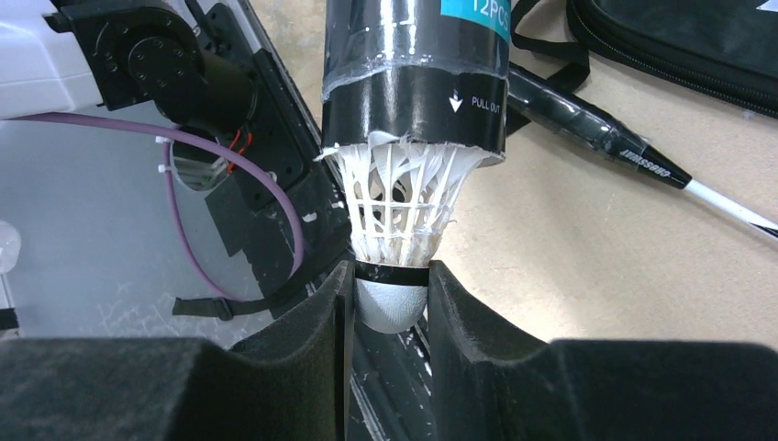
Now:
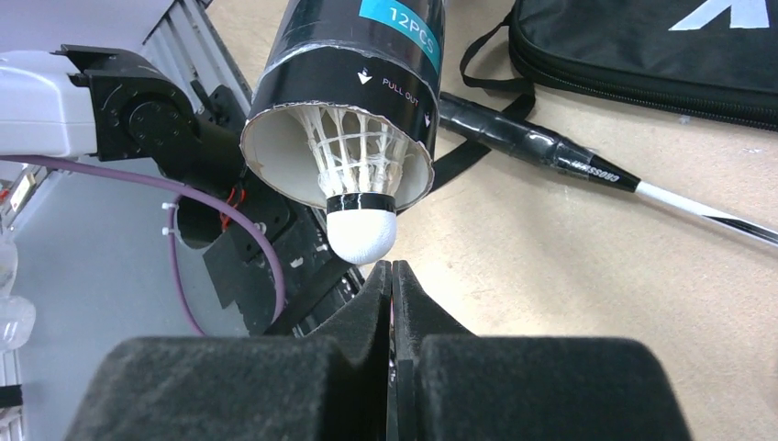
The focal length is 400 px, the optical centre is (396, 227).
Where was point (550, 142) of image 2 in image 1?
[604, 127]
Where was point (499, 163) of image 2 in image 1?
[538, 136]
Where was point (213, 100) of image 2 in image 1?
[210, 21]
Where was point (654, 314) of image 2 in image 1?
[677, 309]
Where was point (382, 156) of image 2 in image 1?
moved
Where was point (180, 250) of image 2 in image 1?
[179, 190]
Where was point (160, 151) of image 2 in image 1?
[162, 93]
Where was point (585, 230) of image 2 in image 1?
[621, 219]
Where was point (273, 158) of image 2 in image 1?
moved
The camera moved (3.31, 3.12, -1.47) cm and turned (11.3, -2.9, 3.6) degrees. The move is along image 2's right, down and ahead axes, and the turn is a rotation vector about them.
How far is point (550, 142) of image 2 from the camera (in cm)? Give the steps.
Match in image 1: (604, 127)
Lens distortion: small
With the camera's turn undone = (604, 127) rotated by (-11.3, 2.9, -3.6) degrees = (619, 193)
Parallax in x = 619 − 550 = 69 px
Pixels from centre = 619 − 396 = 223 px
Depth = (focal length × move right − pixels from centre × move ahead) ÷ parallax = (400 × 3.31 − 223 × (-1.47)) ÷ 69 = (1324 − (-327.81)) ÷ 69 = 1651.81 ÷ 69 = 23.9 cm
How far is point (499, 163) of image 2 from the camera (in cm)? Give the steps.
Match in image 1: (538, 136)
Lens distortion: small
With the camera's turn undone = (538, 136) rotated by (-11.3, 2.9, -3.6) degrees = (554, 206)
Parallax in x = 554 − 499 = 55 px
Pixels from centre = 554 − 396 = 158 px
Depth = (focal length × move right − pixels from centre × move ahead) ÷ parallax = (400 × 3.31 − 158 × (-1.47)) ÷ 55 = (1324 − (-232.26)) ÷ 55 = 1556.26 ÷ 55 = 28.3 cm
